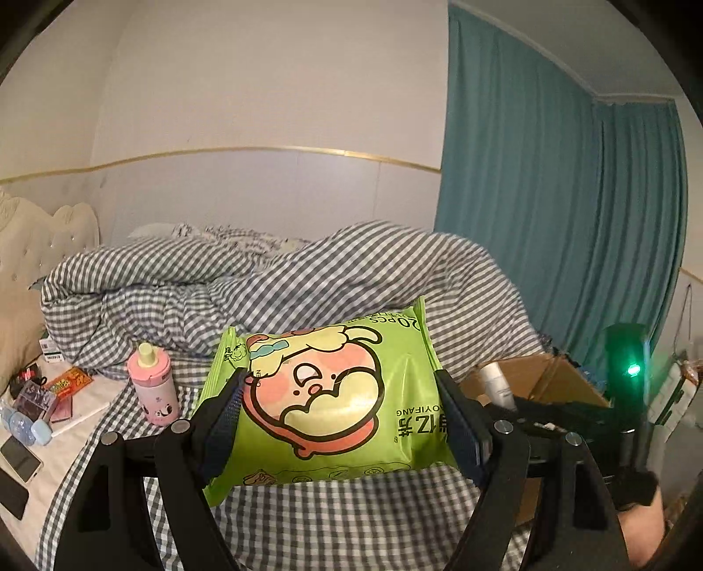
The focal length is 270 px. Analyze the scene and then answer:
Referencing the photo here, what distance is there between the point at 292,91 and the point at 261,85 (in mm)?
165

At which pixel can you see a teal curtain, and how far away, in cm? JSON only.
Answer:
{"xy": [549, 220], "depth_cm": 145.8}

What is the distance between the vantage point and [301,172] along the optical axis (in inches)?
46.63

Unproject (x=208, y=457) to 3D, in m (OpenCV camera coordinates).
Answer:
(-0.040, 0.048, 0.065)

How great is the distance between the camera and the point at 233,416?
87 mm

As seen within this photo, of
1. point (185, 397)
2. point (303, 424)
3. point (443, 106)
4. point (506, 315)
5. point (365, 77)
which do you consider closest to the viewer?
point (303, 424)

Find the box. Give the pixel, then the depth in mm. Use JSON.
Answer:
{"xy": [541, 378], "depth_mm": 473}

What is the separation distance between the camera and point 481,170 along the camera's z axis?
129.1 centimetres

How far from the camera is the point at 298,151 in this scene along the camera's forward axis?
1.14 m

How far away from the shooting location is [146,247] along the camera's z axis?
1.580ft

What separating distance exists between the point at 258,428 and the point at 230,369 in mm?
30

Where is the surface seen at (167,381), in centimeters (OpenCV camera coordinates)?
(-30.3, 14.1, 38.8)

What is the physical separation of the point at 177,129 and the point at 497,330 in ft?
5.28

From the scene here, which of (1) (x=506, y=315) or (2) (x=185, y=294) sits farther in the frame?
(1) (x=506, y=315)

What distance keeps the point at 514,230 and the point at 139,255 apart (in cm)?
191.7

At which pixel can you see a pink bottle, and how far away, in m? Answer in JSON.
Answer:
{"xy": [154, 387], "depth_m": 0.361}

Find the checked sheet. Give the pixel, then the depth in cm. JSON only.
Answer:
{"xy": [352, 510], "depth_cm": 30.9}

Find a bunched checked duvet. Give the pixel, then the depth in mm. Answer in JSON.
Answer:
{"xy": [264, 281], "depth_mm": 457}

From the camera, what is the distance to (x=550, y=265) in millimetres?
1616

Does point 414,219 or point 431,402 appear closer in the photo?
point 431,402

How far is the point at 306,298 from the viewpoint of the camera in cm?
46.7

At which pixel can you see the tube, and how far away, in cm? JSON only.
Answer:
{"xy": [497, 387], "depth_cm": 21.3}

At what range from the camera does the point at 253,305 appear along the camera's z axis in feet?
1.52
